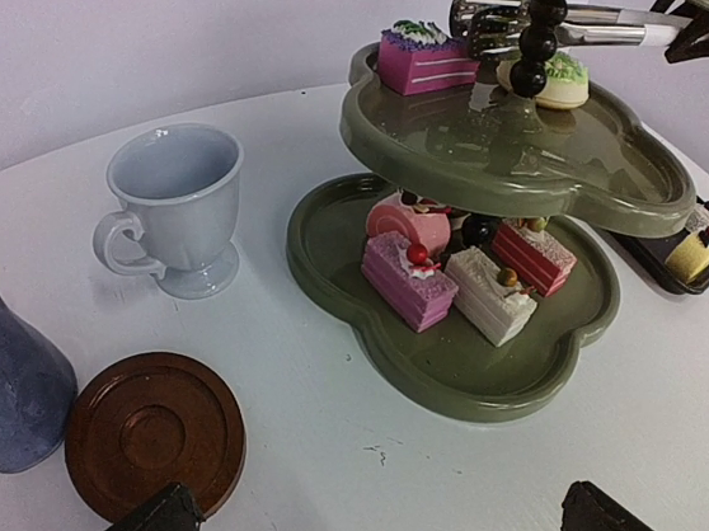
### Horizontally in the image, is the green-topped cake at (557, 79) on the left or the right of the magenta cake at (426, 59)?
Right

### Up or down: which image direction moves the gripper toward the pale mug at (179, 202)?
Up

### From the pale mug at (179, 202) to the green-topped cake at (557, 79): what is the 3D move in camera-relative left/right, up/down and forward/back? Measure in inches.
Right: 8.8 in, then up: 3.7 in, then forward: 1.5 in

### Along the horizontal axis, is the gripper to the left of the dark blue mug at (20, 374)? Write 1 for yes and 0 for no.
0

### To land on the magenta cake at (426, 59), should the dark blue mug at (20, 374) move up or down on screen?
Up

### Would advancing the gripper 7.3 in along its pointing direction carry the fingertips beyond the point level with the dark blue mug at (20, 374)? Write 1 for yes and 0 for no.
1

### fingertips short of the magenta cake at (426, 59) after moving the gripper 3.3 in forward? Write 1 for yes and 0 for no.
1

